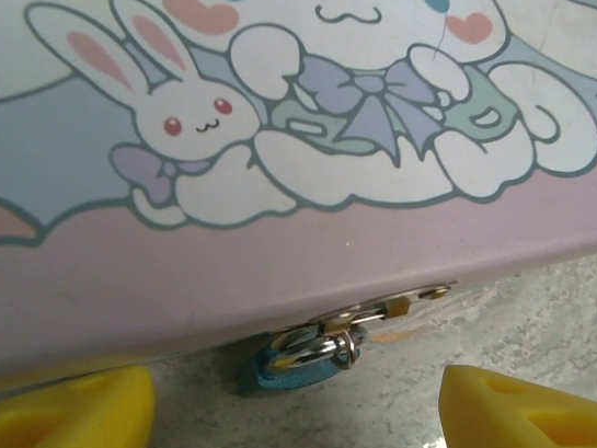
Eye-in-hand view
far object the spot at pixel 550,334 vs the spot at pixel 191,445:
the spot at pixel 550,334
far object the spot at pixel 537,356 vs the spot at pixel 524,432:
the spot at pixel 537,356
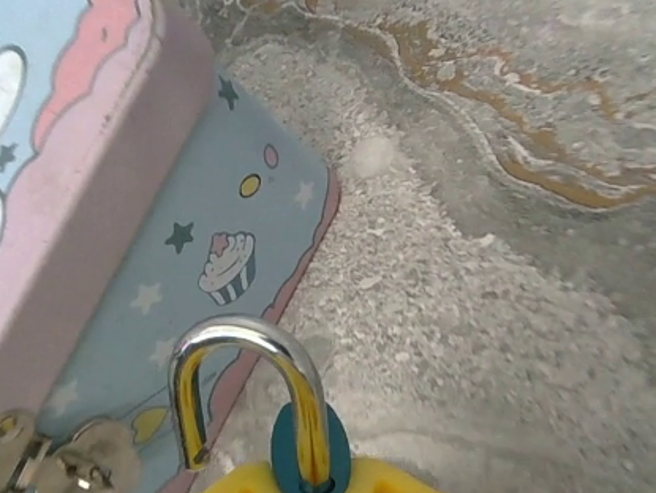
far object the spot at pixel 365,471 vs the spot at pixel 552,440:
the spot at pixel 552,440
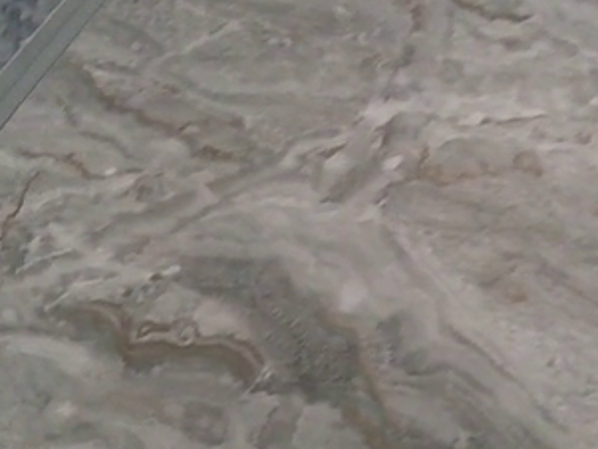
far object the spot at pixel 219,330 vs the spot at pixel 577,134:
the spot at pixel 577,134
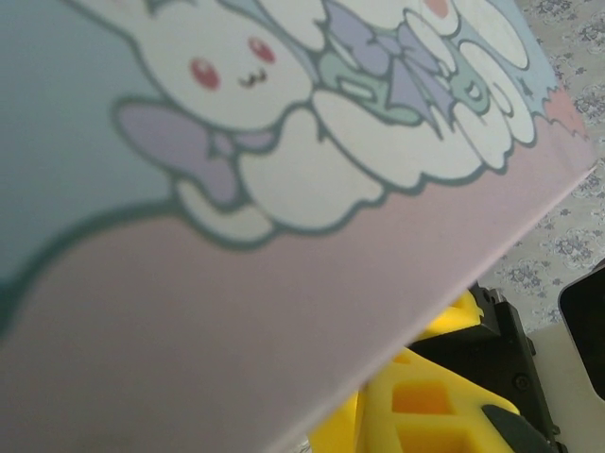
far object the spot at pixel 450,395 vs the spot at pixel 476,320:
the spot at pixel 476,320
